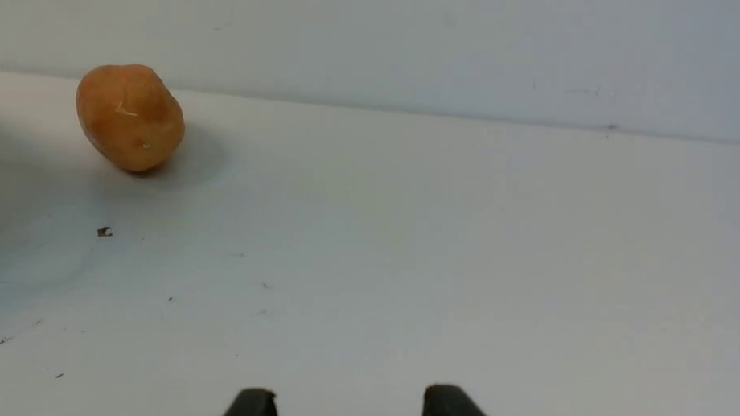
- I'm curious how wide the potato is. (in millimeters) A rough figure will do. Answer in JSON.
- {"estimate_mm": 58}
